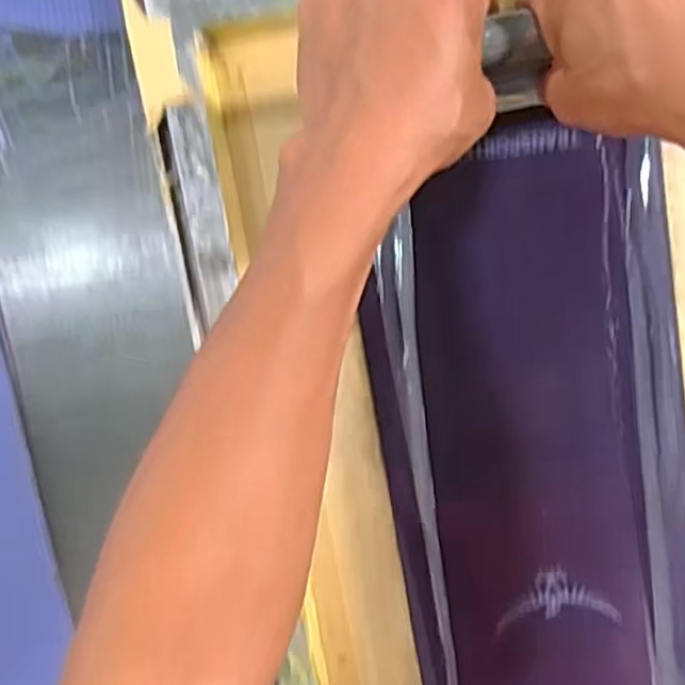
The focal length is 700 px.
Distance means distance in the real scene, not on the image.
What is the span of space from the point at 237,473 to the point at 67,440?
0.282 meters

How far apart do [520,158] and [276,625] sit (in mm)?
329

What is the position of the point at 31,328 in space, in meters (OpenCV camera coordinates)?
(-0.205, -0.005, 0.533)

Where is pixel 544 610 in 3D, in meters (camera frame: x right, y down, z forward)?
(0.147, 0.195, 0.476)

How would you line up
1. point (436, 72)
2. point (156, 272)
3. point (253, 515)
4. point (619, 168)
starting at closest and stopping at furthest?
point (253, 515), point (436, 72), point (619, 168), point (156, 272)

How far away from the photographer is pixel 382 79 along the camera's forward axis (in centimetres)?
31.9

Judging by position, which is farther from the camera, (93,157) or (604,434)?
(93,157)

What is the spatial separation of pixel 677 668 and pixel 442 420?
9.93 inches

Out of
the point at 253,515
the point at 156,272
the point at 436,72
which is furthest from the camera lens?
the point at 156,272

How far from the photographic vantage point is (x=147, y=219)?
51.5cm

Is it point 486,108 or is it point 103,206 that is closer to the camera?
point 486,108

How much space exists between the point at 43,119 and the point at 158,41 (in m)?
0.103

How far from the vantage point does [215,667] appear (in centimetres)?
26.4

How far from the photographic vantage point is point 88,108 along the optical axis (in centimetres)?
51.7

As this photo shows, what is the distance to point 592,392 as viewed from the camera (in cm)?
46.4

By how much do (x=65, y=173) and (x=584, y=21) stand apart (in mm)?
355

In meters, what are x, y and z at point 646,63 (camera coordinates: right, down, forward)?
(0.127, -0.115, 0.292)

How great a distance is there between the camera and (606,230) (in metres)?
0.455

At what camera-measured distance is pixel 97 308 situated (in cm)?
52.3

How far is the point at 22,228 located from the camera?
1.752ft

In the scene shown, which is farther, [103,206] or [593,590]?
[103,206]

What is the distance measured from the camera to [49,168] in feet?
1.731

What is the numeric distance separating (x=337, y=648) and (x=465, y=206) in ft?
1.069
